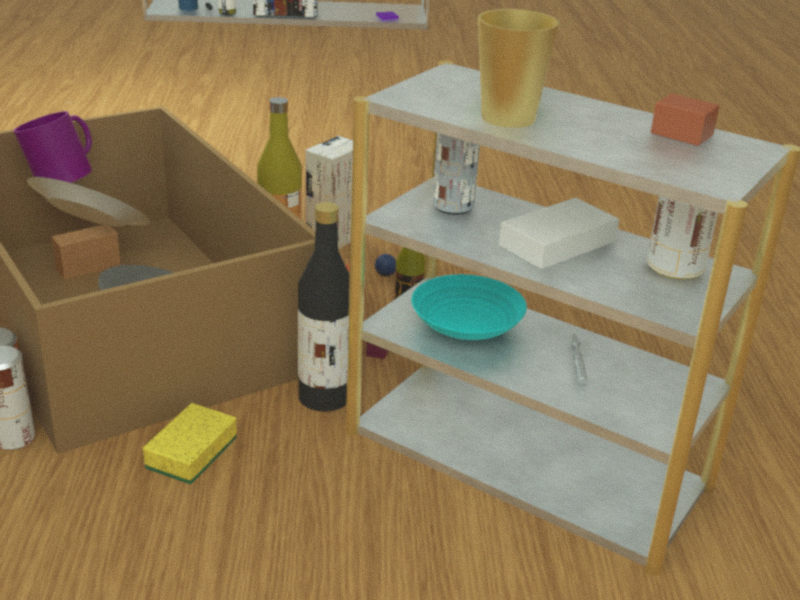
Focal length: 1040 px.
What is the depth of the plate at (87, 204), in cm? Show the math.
Real size ≈ 19.8 cm
Edges: (29, 184), (146, 224)
Size in the image = sqrt((146 - 29)^2 + (224 - 184)^2) = 124 px
Depth = focal length * real size / size in the image = 1040 * 19.8 / 124 = 166.1 cm
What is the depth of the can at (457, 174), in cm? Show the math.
Real size ≈ 5.1 cm
Edges: (434, 173), (476, 176)
Size in the image = sqrt((476 - 434)^2 + (176 - 173)^2) = 42 px
Depth = focal length * real size / size in the image = 1040 * 5.1 / 42 = 126.3 cm
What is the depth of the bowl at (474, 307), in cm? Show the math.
Real size ≈ 14.8 cm
Edges: (413, 307), (526, 307)
Size in the image = 526 - 413 = 113 px
Depth = focal length * real size / size in the image = 1040 * 14.8 / 113 = 136.2 cm
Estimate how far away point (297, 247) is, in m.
1.424
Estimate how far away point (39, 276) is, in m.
1.756
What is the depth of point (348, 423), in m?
1.417
